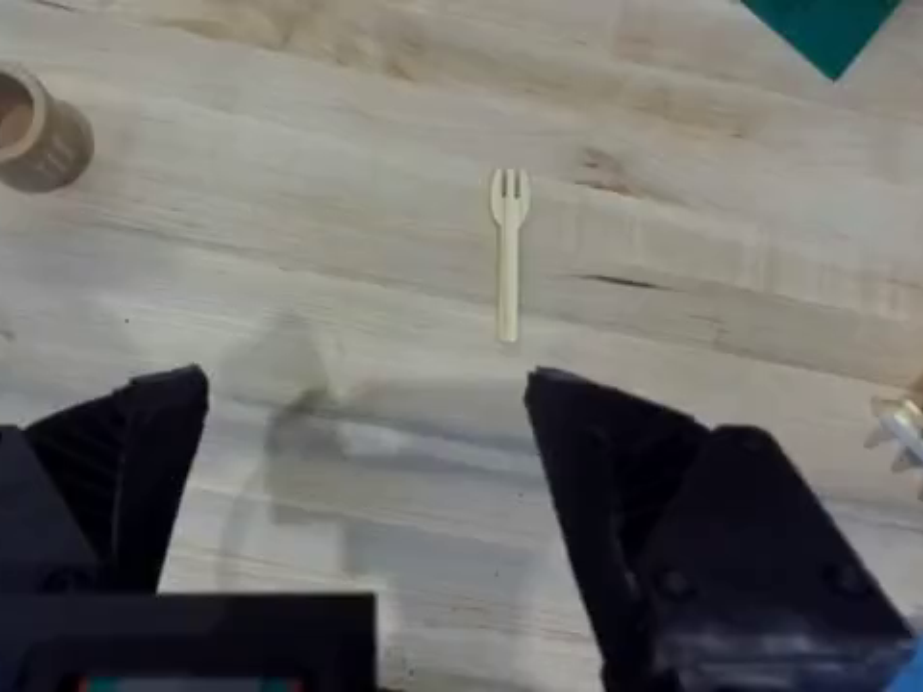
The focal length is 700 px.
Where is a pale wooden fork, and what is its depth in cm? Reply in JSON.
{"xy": [512, 181], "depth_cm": 45.6}
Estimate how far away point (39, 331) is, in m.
0.428
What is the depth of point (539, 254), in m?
0.454
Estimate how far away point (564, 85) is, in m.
0.465
